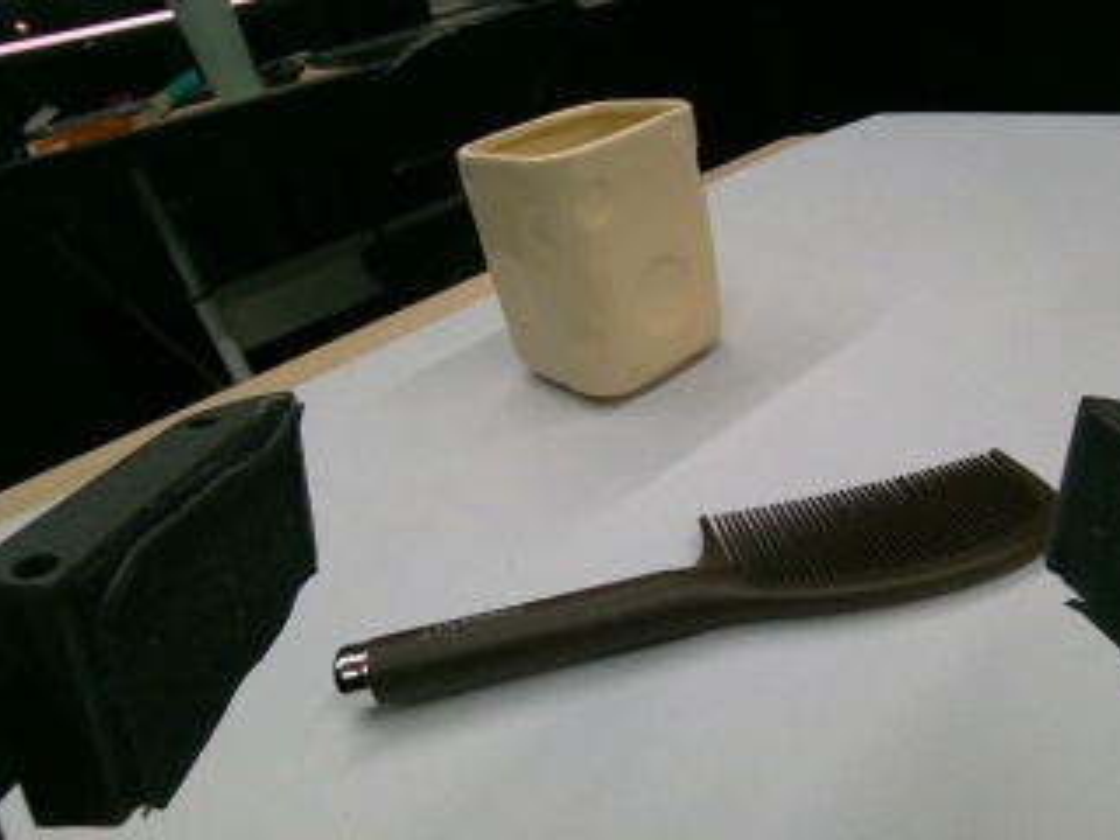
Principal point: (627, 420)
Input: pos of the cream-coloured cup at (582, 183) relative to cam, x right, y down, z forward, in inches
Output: (-0.6, -3.5, 11.1)
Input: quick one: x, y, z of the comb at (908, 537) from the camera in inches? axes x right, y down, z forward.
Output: (3.3, 1.4, 8.8)
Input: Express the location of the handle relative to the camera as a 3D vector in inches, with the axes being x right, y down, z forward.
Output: (-1.9, 2.6, 8.2)
